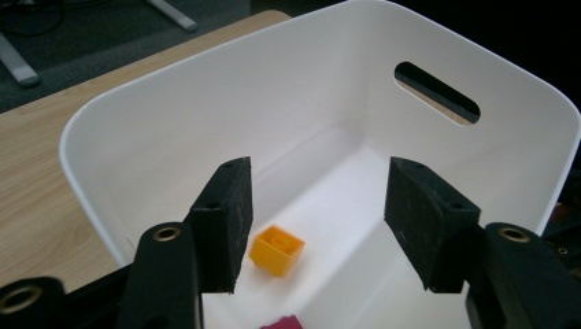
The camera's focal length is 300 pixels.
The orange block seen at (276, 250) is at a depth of 217 millimeters.
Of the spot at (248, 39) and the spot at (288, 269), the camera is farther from the spot at (288, 269).
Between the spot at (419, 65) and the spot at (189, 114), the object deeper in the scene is the spot at (419, 65).
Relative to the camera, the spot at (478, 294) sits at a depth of 68 millimeters.
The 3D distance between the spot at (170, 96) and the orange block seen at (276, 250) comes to 126 millimeters.
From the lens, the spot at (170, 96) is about 168 millimeters away.
